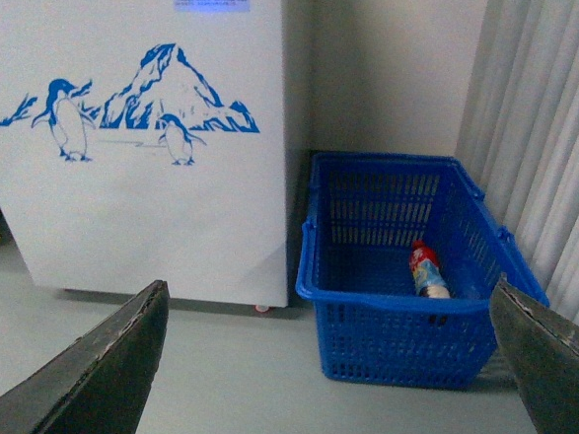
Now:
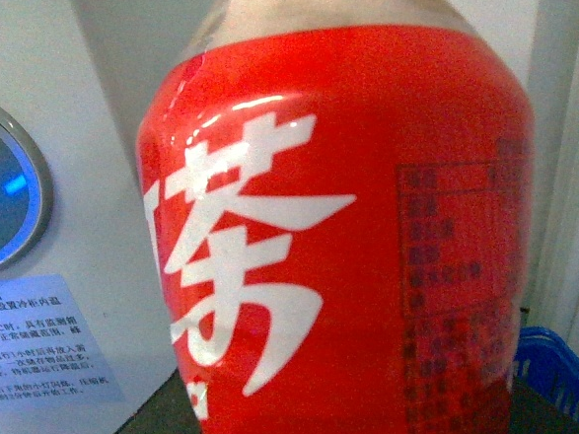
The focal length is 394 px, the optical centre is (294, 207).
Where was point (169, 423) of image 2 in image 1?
on the gripper
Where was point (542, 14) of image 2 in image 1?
out of view
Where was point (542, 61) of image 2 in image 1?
out of view
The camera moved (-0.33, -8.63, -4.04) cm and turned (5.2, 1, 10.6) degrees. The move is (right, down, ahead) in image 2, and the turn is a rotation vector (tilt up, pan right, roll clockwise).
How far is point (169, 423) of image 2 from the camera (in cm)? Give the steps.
In image 1: it moves with the camera, so can't triangulate
Estimated depth ≈ 5.8 cm
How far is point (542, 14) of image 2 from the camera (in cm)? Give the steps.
In image 1: out of view, so can't triangulate
Estimated depth ≈ 53.2 cm
